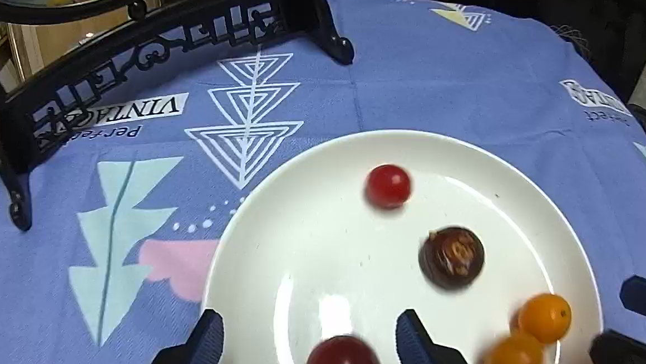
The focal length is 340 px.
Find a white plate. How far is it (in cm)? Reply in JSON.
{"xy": [258, 266], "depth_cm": 20.0}
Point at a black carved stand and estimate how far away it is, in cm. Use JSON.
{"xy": [158, 54], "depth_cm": 28.8}
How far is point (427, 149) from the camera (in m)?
0.232
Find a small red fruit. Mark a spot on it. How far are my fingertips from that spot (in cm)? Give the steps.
Where the fingertips would meet: at (307, 320), depth ≈ 13.1 cm
Small red fruit: at (389, 185), depth ≈ 21.3 cm
Ahead = object depth - fingertip depth = 21.3 - 13.1 = 8.2 cm
Right of the fingertips ≈ 5.2 cm
Down from the fingertips ≈ -6.3 cm
Total distance = √(ahead² + right² + down²) = √(8.2² + 5.2² + (-6.3)²) = 11.6 cm
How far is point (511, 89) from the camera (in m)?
0.311
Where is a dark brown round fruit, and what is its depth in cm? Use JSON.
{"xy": [451, 258], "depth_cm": 19.1}
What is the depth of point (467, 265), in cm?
18.8
